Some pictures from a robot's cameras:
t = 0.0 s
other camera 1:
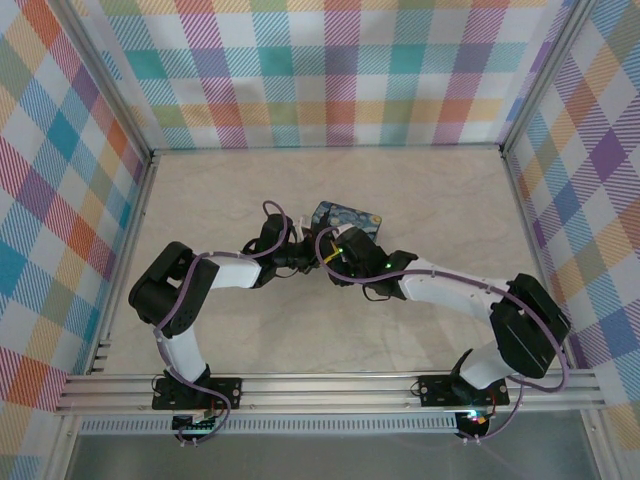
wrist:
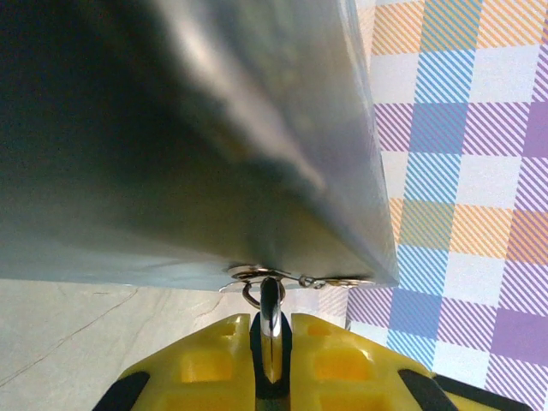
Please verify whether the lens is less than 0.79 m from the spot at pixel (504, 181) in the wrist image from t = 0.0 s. Yes
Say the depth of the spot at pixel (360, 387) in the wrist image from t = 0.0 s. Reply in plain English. Along the camera's viewing axis, the spot at pixel (360, 387) in the wrist image from t = 0.0 s is 0.058 m out.
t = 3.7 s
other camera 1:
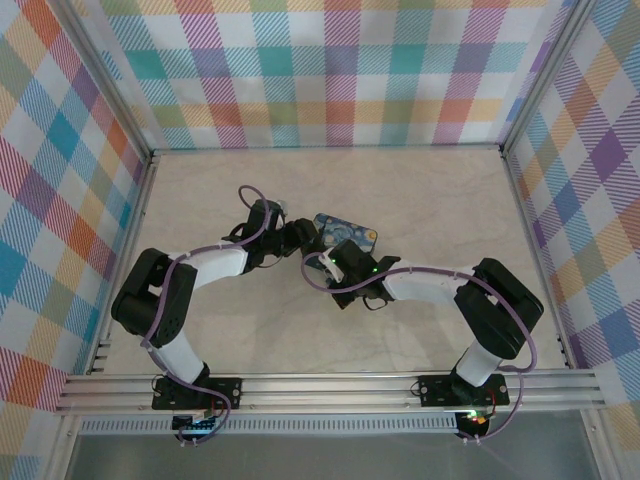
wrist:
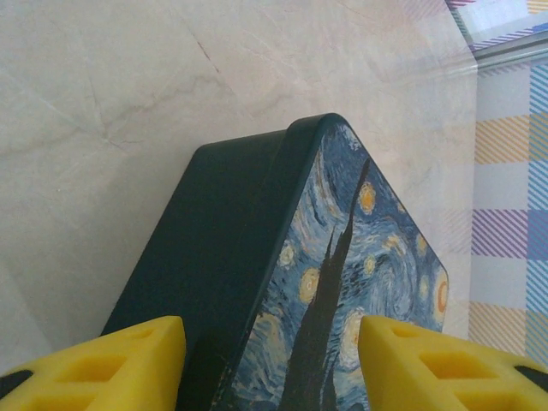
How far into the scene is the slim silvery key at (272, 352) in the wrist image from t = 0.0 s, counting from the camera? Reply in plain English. The camera depth at the slim silvery key at (272, 352) in the wrist image from t = 0.0 s is 0.071 m.
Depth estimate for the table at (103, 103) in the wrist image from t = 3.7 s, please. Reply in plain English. In camera coordinates, the table at (103, 103) in the wrist image from t = 3.7 s has a depth of 0.132 m.
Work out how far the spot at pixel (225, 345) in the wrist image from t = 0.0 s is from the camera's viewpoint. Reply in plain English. The camera sees the spot at pixel (225, 345) in the wrist image from t = 0.0 s at a depth of 0.072 m.
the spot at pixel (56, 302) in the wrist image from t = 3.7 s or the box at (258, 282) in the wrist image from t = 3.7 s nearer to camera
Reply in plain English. Comparing how far the spot at pixel (56, 302) in the wrist image from t = 3.7 s and the box at (258, 282) in the wrist image from t = 3.7 s are from the camera, the nearer is the box at (258, 282) in the wrist image from t = 3.7 s.
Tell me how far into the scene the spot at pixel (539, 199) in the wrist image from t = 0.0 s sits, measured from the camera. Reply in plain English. Looking through the camera, the spot at pixel (539, 199) in the wrist image from t = 0.0 s is about 0.546 m away.
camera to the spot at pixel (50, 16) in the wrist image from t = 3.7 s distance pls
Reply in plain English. The distance from the camera to the spot at pixel (50, 16) in the wrist image from t = 3.7 s is 0.118 m.
